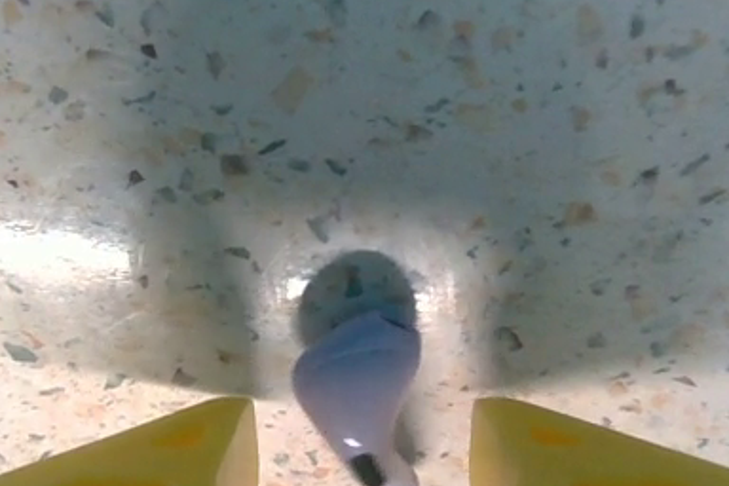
1. offset fingertips→the pale purple earbud at 352,378, gripper frame, all three axes
(in inches)
Left: 0.1 in, up: 0.4 in, back: 0.0 in.
